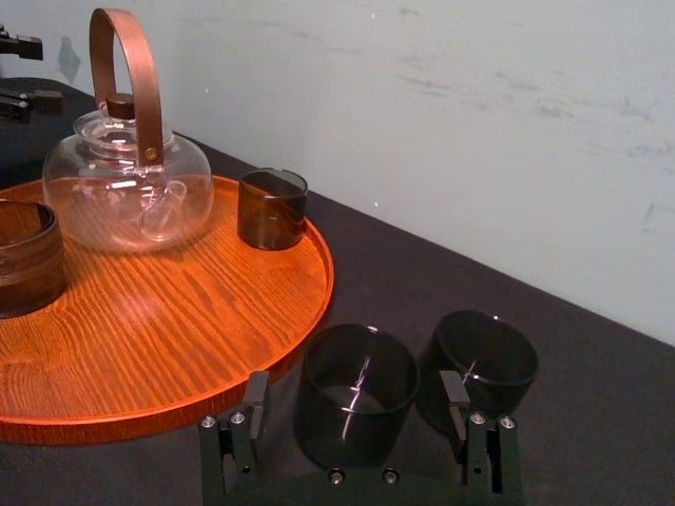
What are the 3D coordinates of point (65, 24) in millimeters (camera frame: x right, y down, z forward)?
(-467, -400, 702)

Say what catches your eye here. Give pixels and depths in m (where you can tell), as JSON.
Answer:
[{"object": "tray", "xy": [159, 316], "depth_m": 0.307}, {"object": "glass", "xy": [355, 363]}]

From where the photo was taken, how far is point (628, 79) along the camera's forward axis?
338 millimetres

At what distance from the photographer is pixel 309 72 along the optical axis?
0.490 metres

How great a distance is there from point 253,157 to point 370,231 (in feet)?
0.741

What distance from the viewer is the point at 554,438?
27.7cm

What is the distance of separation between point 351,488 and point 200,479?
135mm

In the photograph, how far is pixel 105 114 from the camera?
1.165ft

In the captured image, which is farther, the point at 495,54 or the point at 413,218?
the point at 413,218

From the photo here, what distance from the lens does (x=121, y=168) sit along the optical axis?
1.089 ft

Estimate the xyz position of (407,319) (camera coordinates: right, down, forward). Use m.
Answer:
(0.058, 0.052, 0.355)

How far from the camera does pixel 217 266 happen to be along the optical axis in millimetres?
371

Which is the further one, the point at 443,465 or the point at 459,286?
the point at 459,286

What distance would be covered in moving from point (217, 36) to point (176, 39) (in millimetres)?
83

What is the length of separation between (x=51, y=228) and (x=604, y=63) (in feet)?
1.457

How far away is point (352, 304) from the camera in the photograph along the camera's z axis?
361 mm

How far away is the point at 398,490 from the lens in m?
0.120

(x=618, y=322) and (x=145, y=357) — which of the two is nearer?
(x=145, y=357)
